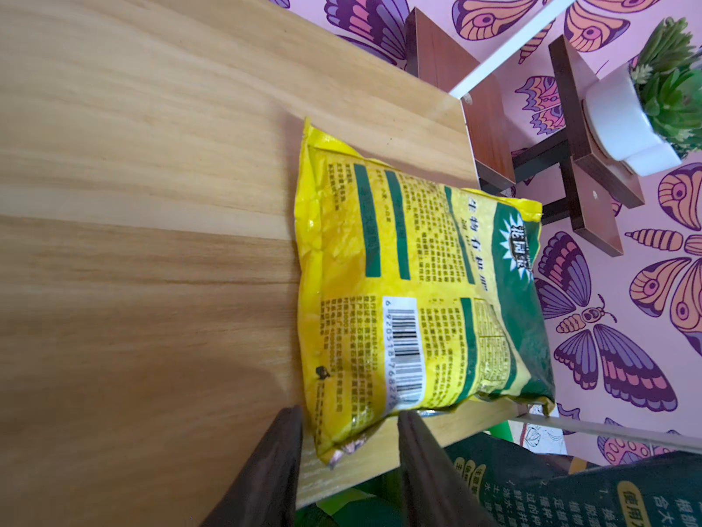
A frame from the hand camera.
<question>What depth would a depth sensor at the camera report for point 279,460 (cm)? Roughly is fine.</question>
<answer>7 centimeters</answer>
<question>What depth would a depth sensor at the camera report for point 623,220 (cm)? Roughly is fine.</question>
<answer>53 centimeters</answer>
<question>What depth would a depth sensor at the camera report for point 18,117 (cm)? Roughly is fine.</question>
<answer>8 centimeters</answer>
<question>What depth would a depth sensor at the camera report for point 363,478 (cm)? Roughly is fine.</question>
<answer>11 centimeters</answer>
<question>What depth would a depth sensor at the camera report for point 590,333 (cm)? Roughly is fine.</question>
<answer>56 centimeters</answer>
<question>What depth would a depth sensor at the camera report for point 252,448 (cm)? Roughly is fine.</question>
<answer>9 centimeters</answer>
